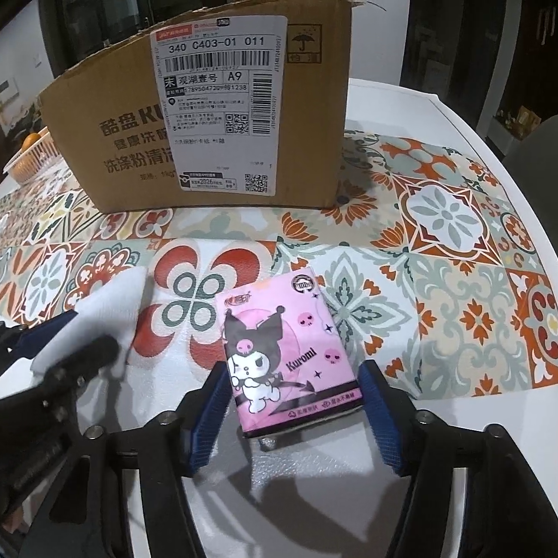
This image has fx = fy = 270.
[request] Is the pink cartoon tissue pack over 7.1 cm wide?
[reply] no
[request] Horizontal direction for moving the pink cartoon tissue pack to the cardboard box at pixel <103, 109>? (left/right)
[reply] left
[request] in the photo, does the cardboard box at pixel <103, 109> have to go down or up to get to the pink cartoon tissue pack?
[reply] down
